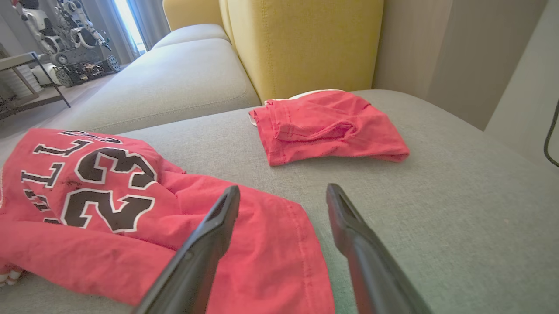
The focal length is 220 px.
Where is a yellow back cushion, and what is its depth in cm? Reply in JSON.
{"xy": [306, 44], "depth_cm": 48.9}
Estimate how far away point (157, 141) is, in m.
0.333
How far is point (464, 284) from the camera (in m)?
0.152
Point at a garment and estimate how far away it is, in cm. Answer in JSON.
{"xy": [87, 253], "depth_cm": 15.6}
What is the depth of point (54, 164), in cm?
19.7
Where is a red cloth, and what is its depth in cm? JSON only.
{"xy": [327, 126], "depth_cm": 24.5}
